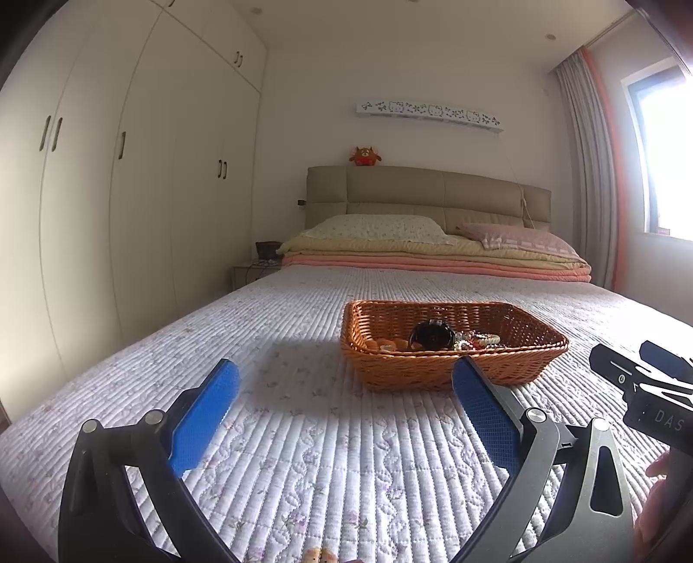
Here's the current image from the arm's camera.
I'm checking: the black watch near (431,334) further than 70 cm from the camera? no
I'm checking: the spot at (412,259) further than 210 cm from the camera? no
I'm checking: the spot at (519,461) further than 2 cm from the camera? yes
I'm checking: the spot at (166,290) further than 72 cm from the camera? yes
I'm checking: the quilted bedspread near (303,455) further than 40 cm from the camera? no
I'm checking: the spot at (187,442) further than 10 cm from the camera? no
